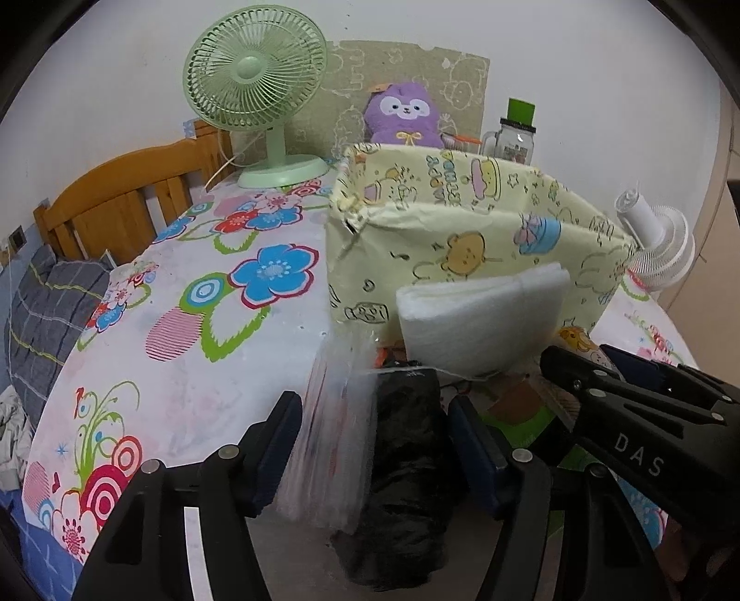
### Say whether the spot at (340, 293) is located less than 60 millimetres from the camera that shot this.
Nope.

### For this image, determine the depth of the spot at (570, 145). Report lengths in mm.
Somewhere near 489 millimetres.

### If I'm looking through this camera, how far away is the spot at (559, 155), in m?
Roughly 0.515 metres from the viewpoint.

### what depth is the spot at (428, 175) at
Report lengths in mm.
Roughly 234 millimetres from the viewpoint.

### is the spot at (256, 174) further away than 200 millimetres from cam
Yep.

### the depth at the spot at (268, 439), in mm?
The spot at (268, 439) sits about 79 millimetres away.

